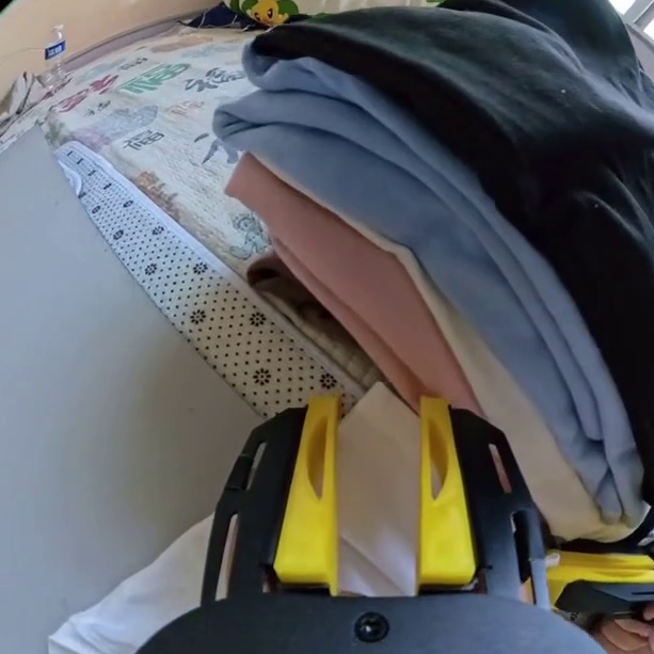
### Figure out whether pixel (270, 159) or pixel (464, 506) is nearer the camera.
pixel (464, 506)

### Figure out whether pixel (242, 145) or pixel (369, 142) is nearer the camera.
pixel (369, 142)

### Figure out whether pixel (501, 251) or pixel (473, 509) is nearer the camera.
pixel (473, 509)

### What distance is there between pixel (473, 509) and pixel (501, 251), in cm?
~8.9cm

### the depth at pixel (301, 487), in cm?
~7.5cm

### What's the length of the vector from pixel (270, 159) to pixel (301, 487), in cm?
~14.2cm

